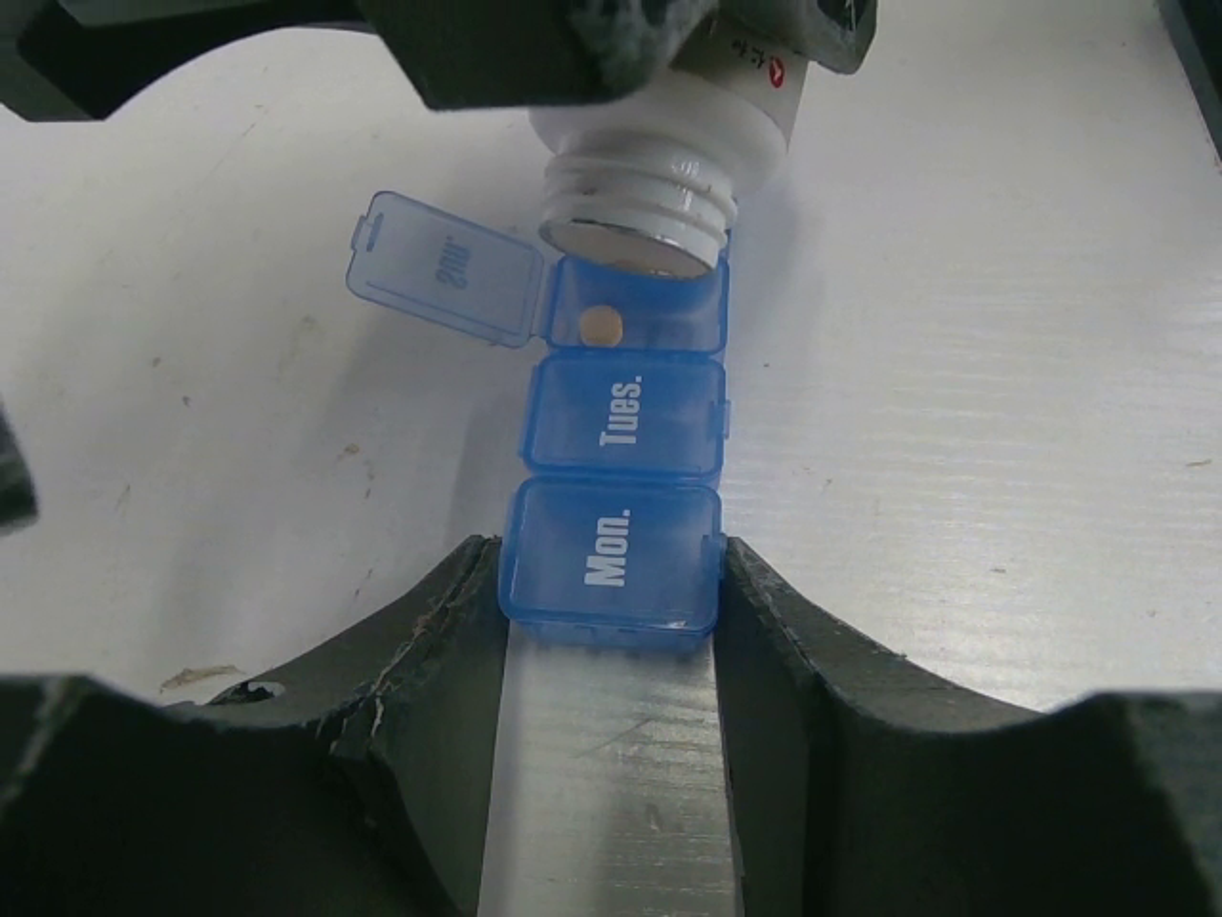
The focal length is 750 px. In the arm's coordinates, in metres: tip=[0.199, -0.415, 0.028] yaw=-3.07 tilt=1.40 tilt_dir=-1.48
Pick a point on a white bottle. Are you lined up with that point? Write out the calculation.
White bottle: at (652, 167)
Where the gripper would land, going straight down: (612, 556)
Gap right in the picture ~ 0.012 m
Gap up in the picture ~ 0.049 m
Picture right, in the arm's axes = (cos(yaw), sin(yaw)) = (cos(-3.07), sin(-3.07)) = (-0.997, -0.072)
Picture up, in the arm's axes = (-sin(yaw), cos(yaw)) = (0.072, -0.997)
Move = gap right * picture right + gap up * picture up = 0.012 * (-0.997, -0.072) + 0.049 * (0.072, -0.997) = (-0.008, -0.050) m
Goal = tip + move = (0.199, -0.415) + (-0.008, -0.050) = (0.191, -0.465) m
Length of the move = sqrt((-0.008)**2 + (-0.050)**2) = 0.051 m
Lined up (within 0.02 m)? 0.051 >= 0.02, so no
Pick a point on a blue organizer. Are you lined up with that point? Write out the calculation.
Blue organizer: at (613, 553)
Where the gripper would land, going straight down: (612, 556)
Gap right in the picture ~ 0.003 m
Gap up in the picture ~ -0.005 m
Picture right, in the arm's axes = (cos(yaw), sin(yaw)) = (cos(-3.07), sin(-3.07)) = (-0.997, -0.072)
Picture up, in the arm's axes = (-sin(yaw), cos(yaw)) = (0.072, -0.997)
Move = gap right * picture right + gap up * picture up = 0.003 * (-0.997, -0.072) + (-0.005) * (0.072, -0.997) = (-0.003, 0.005) m
Goal = tip + move = (0.199, -0.415) + (-0.003, 0.005) = (0.196, -0.410) m
Length of the move = sqrt((-0.003)**2 + 0.005**2) = 0.006 m
Lined up (within 0.02 m)? 0.006 < 0.02, so yes
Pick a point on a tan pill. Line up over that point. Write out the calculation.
Tan pill: at (600, 319)
Where the gripper would land, going straight down: (612, 556)
Gap right in the picture ~ -0.002 m
Gap up in the picture ~ 0.053 m
Picture right, in the arm's axes = (cos(yaw), sin(yaw)) = (cos(-3.07), sin(-3.07)) = (-0.997, -0.072)
Picture up, in the arm's axes = (-sin(yaw), cos(yaw)) = (0.072, -0.997)
Move = gap right * picture right + gap up * picture up = -0.002 * (-0.997, -0.072) + 0.053 * (0.072, -0.997) = (0.006, -0.053) m
Goal = tip + move = (0.199, -0.415) + (0.006, -0.053) = (0.205, -0.468) m
Length of the move = sqrt(0.006**2 + (-0.053)**2) = 0.053 m
Lined up to begin with (within 0.02 m)? 0.053 >= 0.02, so no
